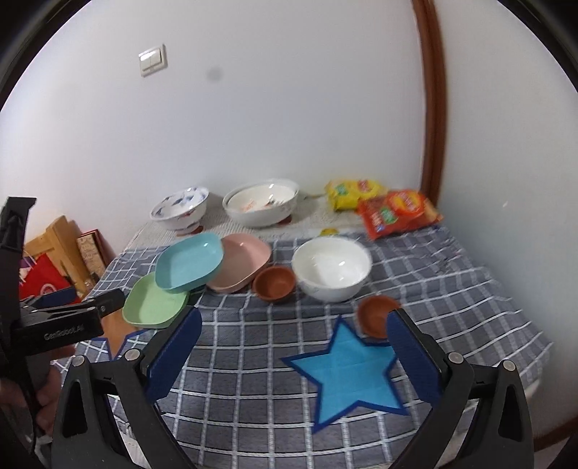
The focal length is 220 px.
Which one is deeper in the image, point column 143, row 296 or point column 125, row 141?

Point column 125, row 141.

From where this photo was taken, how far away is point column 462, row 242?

Approx. 532mm.

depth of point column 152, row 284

Approx. 404mm.

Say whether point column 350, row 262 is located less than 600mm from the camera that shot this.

Yes.

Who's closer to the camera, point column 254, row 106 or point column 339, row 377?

Point column 339, row 377.

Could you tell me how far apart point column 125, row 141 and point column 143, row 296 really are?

Approx. 525mm.

